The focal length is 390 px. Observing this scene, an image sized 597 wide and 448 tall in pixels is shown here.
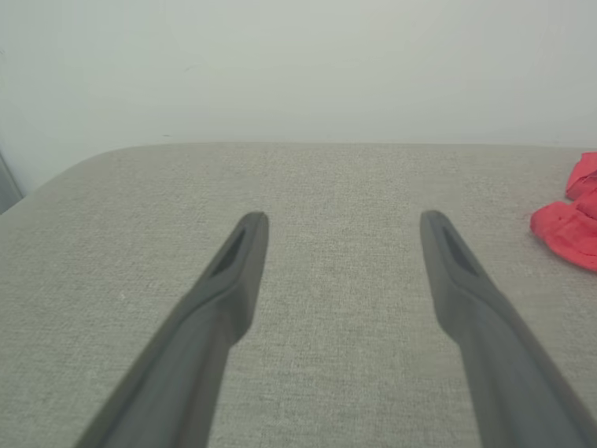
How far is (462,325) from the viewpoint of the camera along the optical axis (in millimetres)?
76

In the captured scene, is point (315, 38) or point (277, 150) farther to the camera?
point (315, 38)

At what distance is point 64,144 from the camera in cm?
73.6

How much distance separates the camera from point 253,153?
44.9 centimetres

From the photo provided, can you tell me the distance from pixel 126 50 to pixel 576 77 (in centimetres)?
67.6

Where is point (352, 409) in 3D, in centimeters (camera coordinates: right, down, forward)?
(2.7, 9.1, 19.4)

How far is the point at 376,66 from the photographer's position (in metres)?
0.54

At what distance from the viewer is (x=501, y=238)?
0.887ft

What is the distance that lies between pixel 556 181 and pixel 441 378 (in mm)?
243

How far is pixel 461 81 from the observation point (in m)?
0.53

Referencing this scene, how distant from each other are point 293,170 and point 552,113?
429mm

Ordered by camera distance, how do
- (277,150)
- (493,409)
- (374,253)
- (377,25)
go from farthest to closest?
(377,25) → (277,150) → (374,253) → (493,409)

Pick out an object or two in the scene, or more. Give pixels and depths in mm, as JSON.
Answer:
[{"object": "pale wall", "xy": [361, 27], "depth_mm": 517}]

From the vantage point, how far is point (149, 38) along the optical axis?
58.8 centimetres

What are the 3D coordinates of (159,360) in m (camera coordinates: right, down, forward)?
(-0.023, 0.023, 0.070)

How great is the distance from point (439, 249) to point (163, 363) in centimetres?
6.0

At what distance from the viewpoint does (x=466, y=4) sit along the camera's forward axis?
0.47m

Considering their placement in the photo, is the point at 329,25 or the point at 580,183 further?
the point at 329,25
